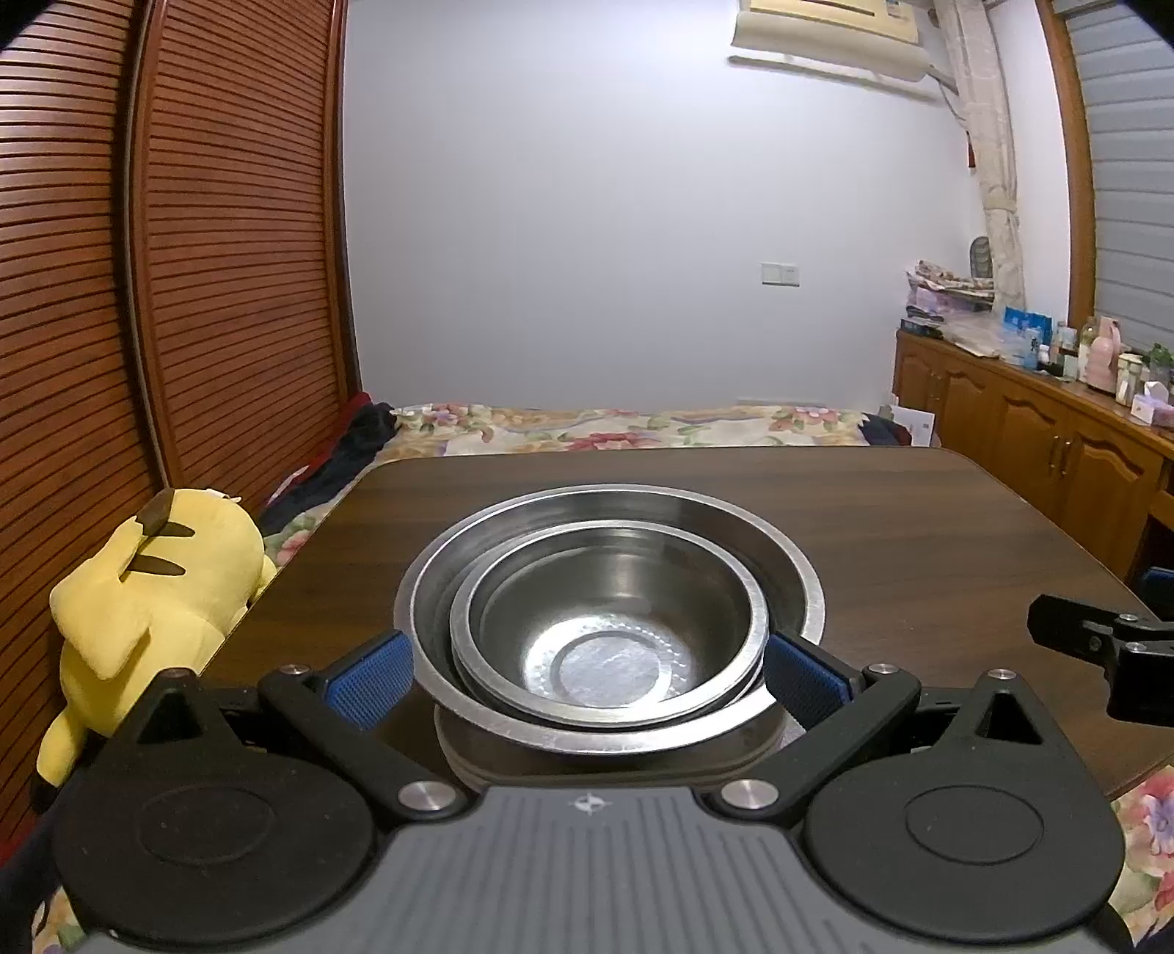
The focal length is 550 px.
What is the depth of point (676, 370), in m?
2.283
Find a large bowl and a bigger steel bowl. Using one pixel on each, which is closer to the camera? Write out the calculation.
Large bowl: pixel (609, 624), depth ≈ 26.1 cm
Bigger steel bowl: pixel (789, 581), depth ≈ 22.7 cm
Depths: 22.7 < 26.1
Answer: bigger steel bowl
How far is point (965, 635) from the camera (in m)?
0.274
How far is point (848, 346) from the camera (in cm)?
218.6
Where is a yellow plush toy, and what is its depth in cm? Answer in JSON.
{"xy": [156, 601], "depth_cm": 50.5}
